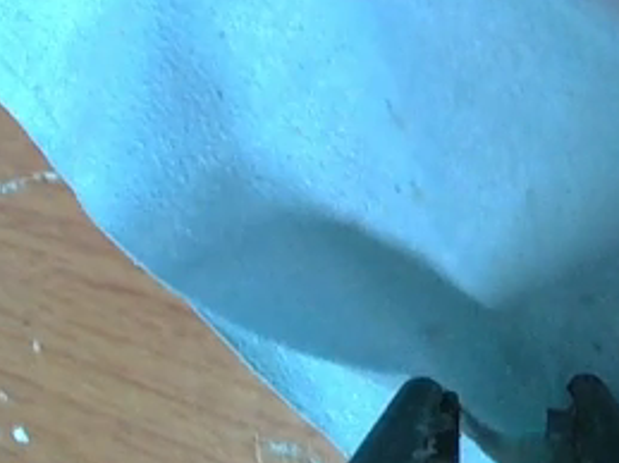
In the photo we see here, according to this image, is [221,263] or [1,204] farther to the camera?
[1,204]

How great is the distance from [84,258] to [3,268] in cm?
1.8

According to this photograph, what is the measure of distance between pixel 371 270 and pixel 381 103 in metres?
0.019

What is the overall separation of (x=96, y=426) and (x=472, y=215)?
7.5 cm

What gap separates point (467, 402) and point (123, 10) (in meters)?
0.062

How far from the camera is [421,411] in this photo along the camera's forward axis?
0.280ft

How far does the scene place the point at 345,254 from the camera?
0.352ft

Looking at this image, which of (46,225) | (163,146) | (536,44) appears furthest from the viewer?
(46,225)

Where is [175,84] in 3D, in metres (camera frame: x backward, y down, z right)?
(-0.115, -0.018, -0.016)

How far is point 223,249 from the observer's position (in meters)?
0.119

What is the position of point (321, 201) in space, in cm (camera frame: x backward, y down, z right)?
(-10.7, -0.3, 0.2)

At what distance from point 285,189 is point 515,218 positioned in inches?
1.15

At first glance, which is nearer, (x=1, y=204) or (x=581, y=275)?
(x=581, y=275)

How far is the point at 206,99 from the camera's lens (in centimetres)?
11.2

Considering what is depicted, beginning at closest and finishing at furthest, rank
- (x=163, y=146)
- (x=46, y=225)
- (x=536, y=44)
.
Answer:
(x=536, y=44), (x=163, y=146), (x=46, y=225)

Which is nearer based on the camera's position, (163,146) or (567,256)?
(567,256)

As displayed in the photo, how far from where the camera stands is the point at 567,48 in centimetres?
8.2

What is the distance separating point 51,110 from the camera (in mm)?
131

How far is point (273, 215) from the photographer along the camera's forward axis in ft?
0.368

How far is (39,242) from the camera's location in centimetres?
14.2

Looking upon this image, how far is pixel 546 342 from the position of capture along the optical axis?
0.095 m

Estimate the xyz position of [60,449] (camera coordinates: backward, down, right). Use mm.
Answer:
(-153, 32, -36)

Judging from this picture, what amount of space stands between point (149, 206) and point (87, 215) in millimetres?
15
